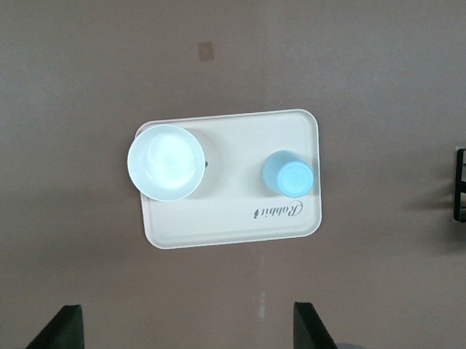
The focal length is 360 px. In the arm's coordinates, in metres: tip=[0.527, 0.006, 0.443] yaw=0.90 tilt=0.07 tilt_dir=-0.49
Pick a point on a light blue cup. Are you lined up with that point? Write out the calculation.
Light blue cup: at (288, 175)
Where the gripper would land: (202, 175)
Error right in the picture ≈ 0.127 m
Error up in the picture ≈ 0.001 m
Picture right, in the arm's axes = (cos(yaw), sin(yaw)) = (cos(0.90), sin(0.90)) = (0.622, 0.783)
Picture up, in the arm's axes = (-sin(yaw), cos(yaw)) = (-0.783, 0.622)
Move = error right × picture right + error up × picture up = 0.127 × (0.622, 0.783) + 0.001 × (-0.783, 0.622) = (0.078, 0.100) m
Goal = tip + move = (0.527, 0.006) + (0.078, 0.100) = (0.605, 0.106) m
Length of the move = √(0.078² + 0.100²) = 0.127 m
Lined up (within 0.02 m)? 0.127 ≥ 0.02, so no
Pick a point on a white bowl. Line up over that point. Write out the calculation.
White bowl: at (165, 155)
Where the gripper would land: (202, 175)
Error right in the picture ≈ -0.059 m
Error up in the picture ≈ 0.029 m
Picture right, in the arm's axes = (cos(yaw), sin(yaw)) = (cos(0.90), sin(0.90)) = (0.622, 0.783)
Picture up, in the arm's axes = (-sin(yaw), cos(yaw)) = (-0.783, 0.622)
Move = error right × picture right + error up × picture up = -0.059 × (0.622, 0.783) + 0.029 × (-0.783, 0.622) = (-0.059, -0.028) m
Goal = tip + move = (0.527, 0.006) + (-0.059, -0.028) = (0.468, -0.022) m
Length of the move = √((-0.059)² + (-0.028)²) = 0.065 m
Lined up before moving (within 0.02 m)? 0.065 ≥ 0.02, so no
